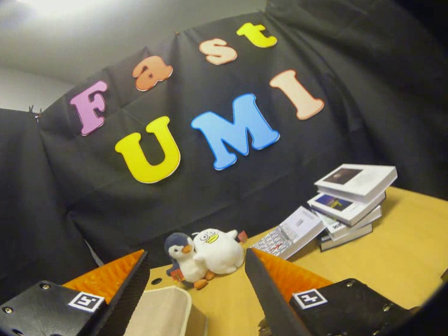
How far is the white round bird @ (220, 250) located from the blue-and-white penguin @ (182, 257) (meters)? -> 0.127 meters.
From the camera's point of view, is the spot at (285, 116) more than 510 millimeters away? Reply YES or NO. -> YES.
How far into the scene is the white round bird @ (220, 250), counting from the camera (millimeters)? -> 583 millimeters.
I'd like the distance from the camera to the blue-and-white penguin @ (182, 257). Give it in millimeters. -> 572 millimeters.
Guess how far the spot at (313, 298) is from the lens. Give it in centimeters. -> 6.6 centimeters.
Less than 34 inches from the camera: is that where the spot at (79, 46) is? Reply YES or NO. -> NO.
